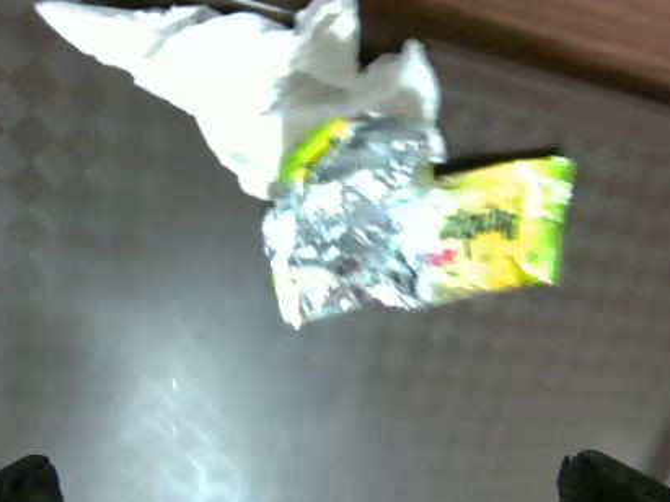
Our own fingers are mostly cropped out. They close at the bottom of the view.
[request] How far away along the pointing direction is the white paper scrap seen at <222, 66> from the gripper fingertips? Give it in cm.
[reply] Roughly 11.1 centimeters
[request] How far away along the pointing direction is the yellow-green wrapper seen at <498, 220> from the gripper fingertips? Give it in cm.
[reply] Roughly 14.0 centimeters
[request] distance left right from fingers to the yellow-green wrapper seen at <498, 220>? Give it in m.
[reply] Right by 0.080 meters
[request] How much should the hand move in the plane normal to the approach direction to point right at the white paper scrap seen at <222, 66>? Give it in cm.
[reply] Left by 2.6 centimeters / up by 6.4 centimeters
